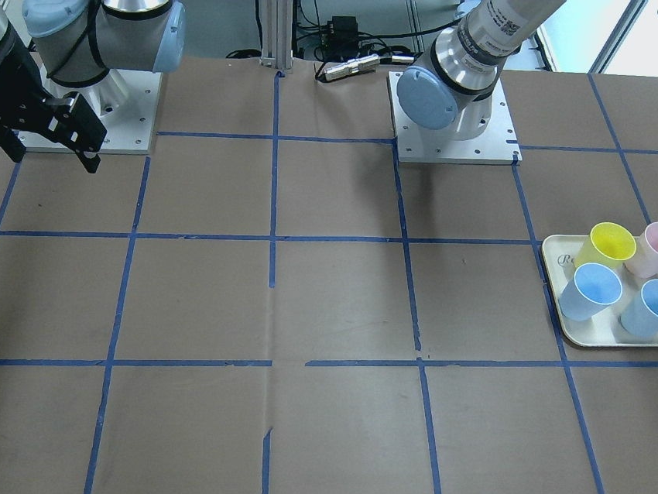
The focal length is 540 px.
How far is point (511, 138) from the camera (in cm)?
110.0
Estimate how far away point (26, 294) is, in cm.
89.5
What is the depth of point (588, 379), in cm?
86.3
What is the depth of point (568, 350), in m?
0.89
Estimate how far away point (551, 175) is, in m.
1.08
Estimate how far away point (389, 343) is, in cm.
87.5
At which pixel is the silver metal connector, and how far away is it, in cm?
(354, 65), 118.2 cm
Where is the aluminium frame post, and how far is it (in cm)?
(277, 52), 116.0 cm
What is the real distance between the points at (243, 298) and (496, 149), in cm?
59.8
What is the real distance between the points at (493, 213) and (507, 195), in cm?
5.0
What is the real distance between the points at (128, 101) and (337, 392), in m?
0.72
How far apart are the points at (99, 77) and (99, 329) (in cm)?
47.9
